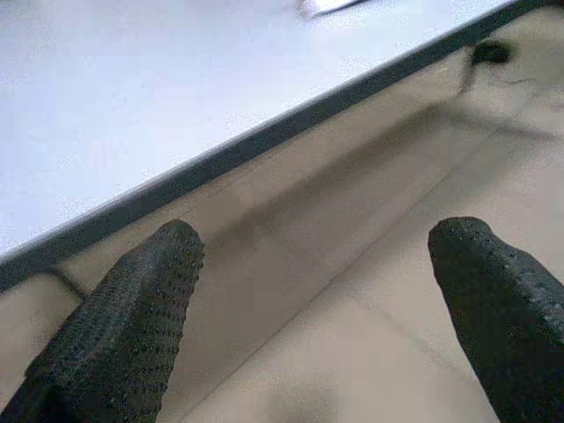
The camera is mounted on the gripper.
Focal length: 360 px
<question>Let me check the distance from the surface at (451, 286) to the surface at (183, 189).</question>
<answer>14cm</answer>
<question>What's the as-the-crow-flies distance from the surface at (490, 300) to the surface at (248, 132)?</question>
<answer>16cm</answer>
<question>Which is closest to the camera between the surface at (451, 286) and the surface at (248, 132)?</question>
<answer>the surface at (451, 286)</answer>
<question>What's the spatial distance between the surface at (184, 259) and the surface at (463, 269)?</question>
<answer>7cm</answer>
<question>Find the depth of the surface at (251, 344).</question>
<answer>86cm</answer>
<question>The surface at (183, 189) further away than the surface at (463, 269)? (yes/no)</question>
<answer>yes</answer>
